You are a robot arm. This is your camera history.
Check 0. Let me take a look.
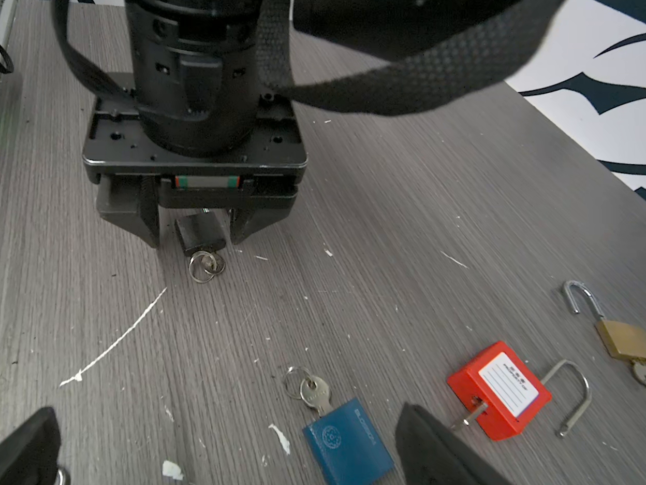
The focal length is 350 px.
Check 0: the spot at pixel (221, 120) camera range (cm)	13
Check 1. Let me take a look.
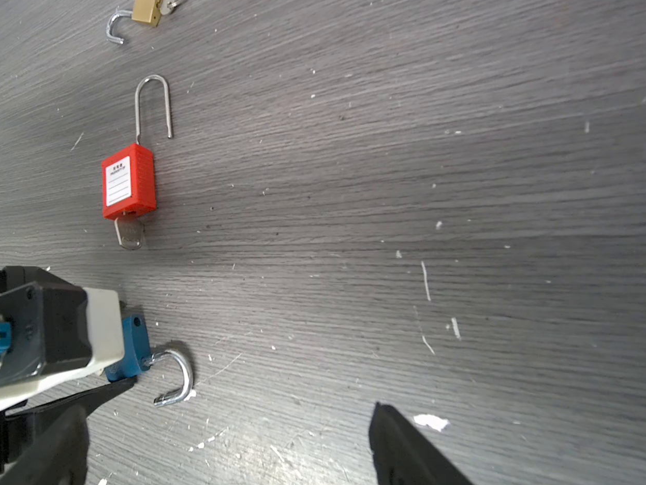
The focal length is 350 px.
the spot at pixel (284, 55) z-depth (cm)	22
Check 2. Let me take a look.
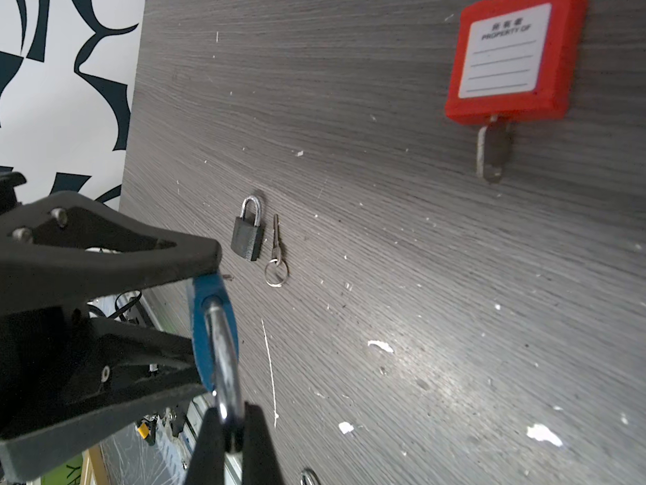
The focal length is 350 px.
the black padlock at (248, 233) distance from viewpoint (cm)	29
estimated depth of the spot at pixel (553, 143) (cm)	17
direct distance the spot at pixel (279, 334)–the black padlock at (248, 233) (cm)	8
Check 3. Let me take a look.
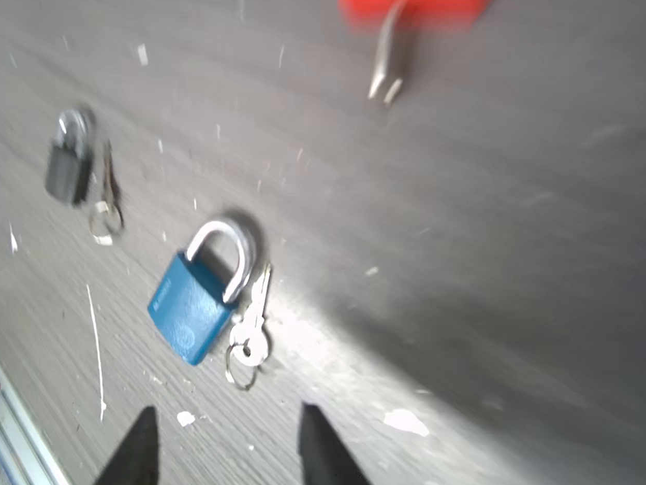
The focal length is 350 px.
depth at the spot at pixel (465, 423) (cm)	13
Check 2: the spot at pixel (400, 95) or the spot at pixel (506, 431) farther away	spot at pixel (400, 95)
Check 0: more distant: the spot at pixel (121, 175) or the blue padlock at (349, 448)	blue padlock at (349, 448)
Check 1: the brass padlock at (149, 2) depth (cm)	25
